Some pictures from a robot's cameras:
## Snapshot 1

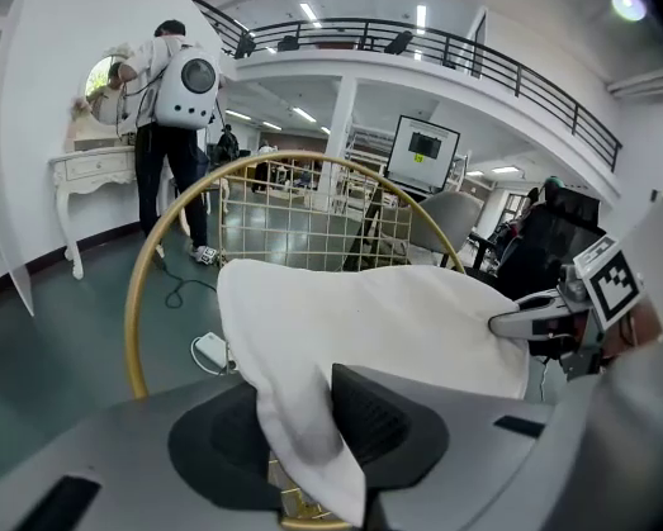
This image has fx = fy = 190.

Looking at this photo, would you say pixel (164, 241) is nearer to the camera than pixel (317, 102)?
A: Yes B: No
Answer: A: Yes
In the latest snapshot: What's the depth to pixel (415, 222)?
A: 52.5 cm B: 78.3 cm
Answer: B: 78.3 cm
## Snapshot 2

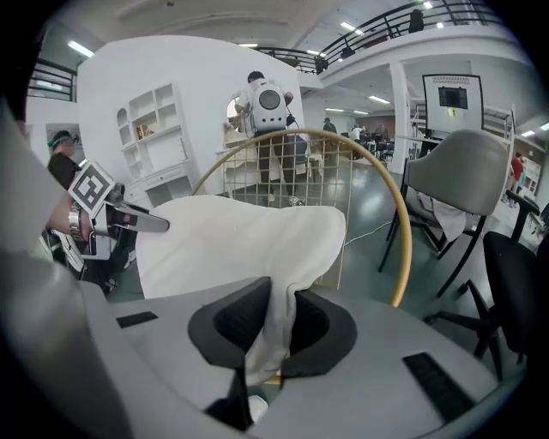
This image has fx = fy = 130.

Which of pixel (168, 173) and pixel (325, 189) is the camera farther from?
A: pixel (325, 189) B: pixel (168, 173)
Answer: A: pixel (325, 189)
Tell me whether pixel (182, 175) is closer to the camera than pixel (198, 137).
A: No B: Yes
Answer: B: Yes
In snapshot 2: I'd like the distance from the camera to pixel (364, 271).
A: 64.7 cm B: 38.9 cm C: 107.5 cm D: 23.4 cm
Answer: A: 64.7 cm
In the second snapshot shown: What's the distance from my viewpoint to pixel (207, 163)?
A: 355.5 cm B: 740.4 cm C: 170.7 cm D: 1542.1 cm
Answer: C: 170.7 cm
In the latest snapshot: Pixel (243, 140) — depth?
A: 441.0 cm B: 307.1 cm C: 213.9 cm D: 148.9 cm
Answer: D: 148.9 cm
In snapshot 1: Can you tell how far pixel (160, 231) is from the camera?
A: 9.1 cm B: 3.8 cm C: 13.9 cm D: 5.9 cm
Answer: C: 13.9 cm
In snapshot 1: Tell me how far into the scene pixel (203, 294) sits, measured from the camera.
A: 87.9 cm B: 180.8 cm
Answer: A: 87.9 cm
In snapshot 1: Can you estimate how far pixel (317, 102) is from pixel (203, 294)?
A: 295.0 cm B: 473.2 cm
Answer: B: 473.2 cm
